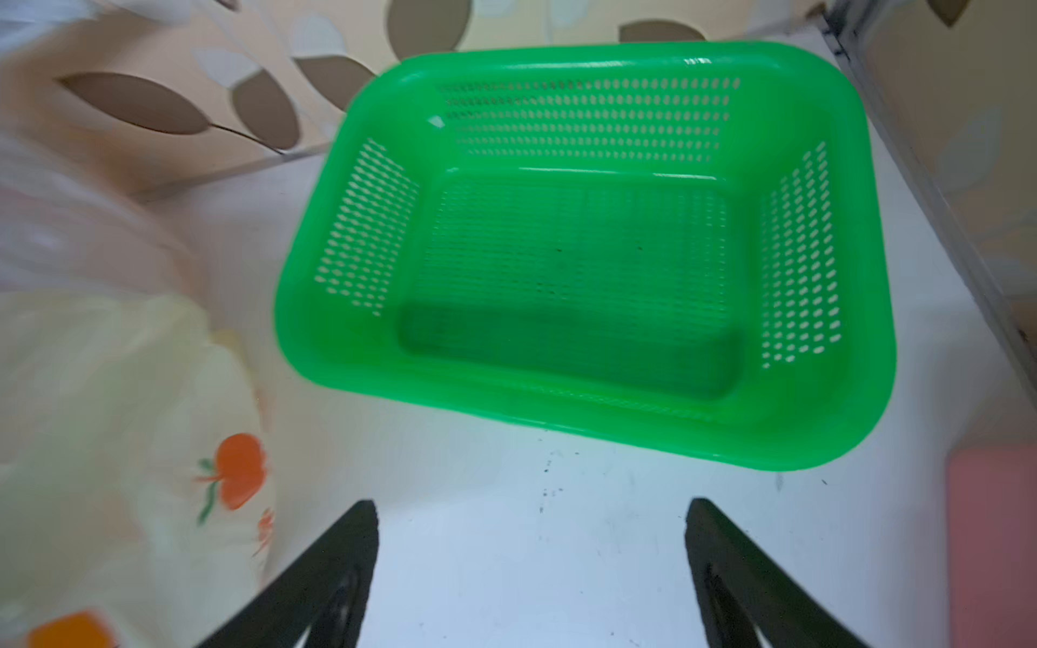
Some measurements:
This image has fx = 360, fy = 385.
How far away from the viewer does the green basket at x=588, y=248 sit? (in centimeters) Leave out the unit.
33.4
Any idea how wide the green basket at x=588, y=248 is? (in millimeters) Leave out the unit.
267
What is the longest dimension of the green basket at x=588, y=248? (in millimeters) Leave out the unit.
388
